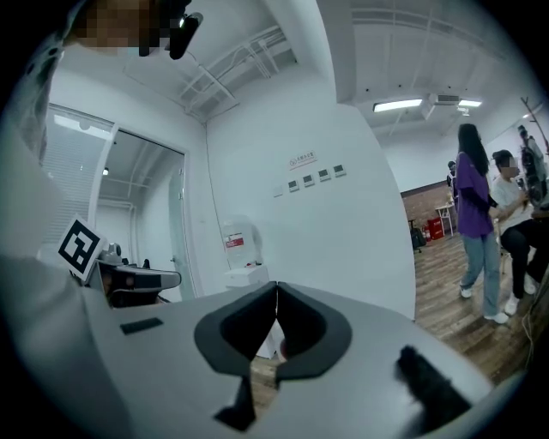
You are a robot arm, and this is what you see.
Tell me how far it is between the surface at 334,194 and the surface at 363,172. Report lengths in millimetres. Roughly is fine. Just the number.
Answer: 301
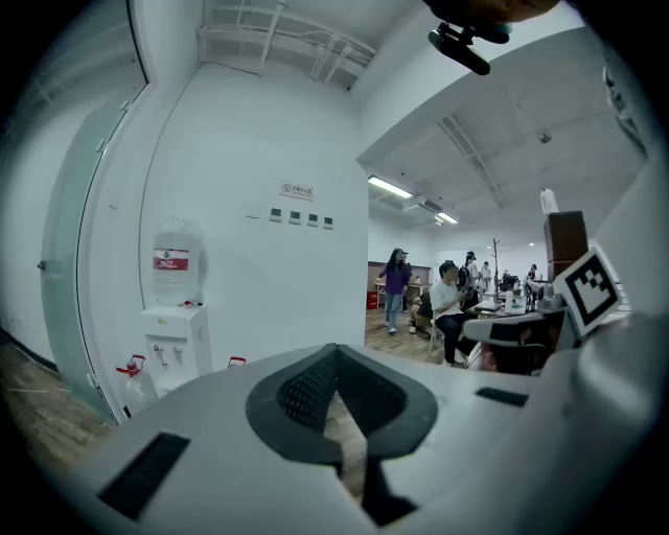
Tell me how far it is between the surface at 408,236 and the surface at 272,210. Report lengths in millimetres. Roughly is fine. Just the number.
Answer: 5289
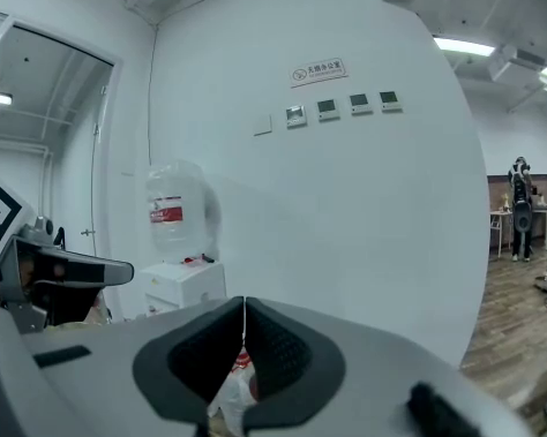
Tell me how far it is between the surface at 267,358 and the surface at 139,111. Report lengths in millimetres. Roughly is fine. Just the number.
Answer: 1686
